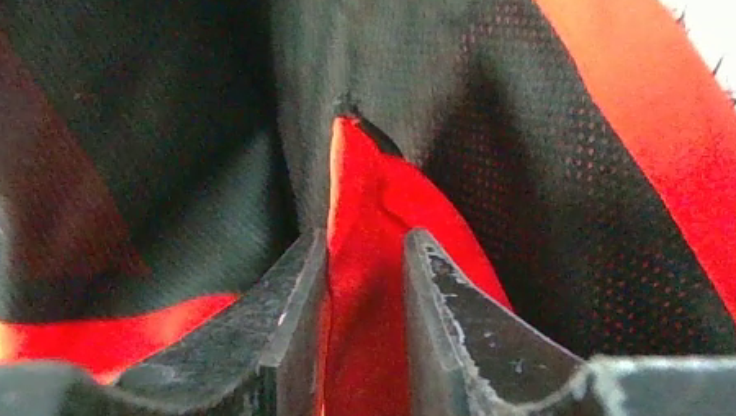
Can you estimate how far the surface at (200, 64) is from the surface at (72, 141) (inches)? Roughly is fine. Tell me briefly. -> The distance from the surface at (72, 141) to the surface at (200, 64) is 2in.
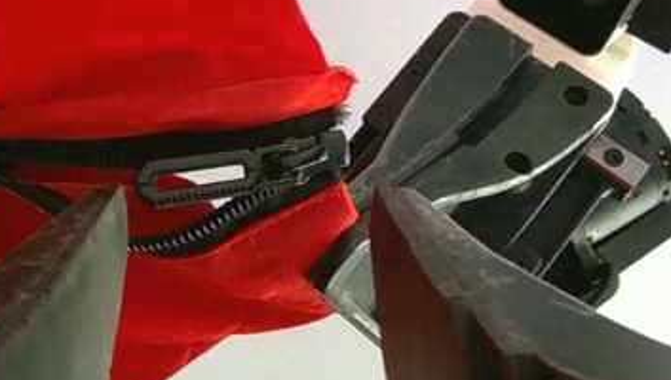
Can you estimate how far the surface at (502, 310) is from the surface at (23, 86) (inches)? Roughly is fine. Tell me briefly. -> The distance from the surface at (23, 86) to the surface at (502, 310) is 5in.
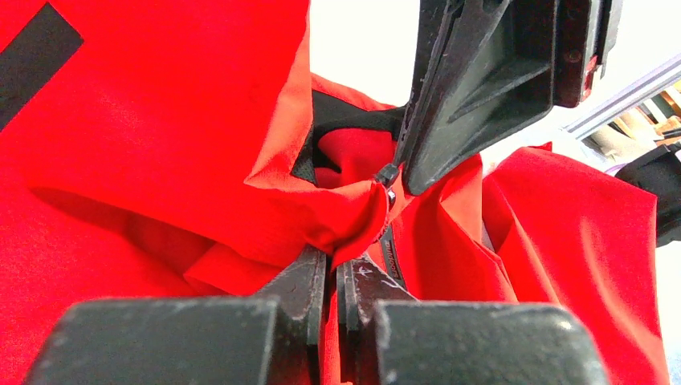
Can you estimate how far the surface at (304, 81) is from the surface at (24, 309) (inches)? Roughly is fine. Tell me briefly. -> The distance from the surface at (24, 309) to the surface at (304, 81) is 6in.
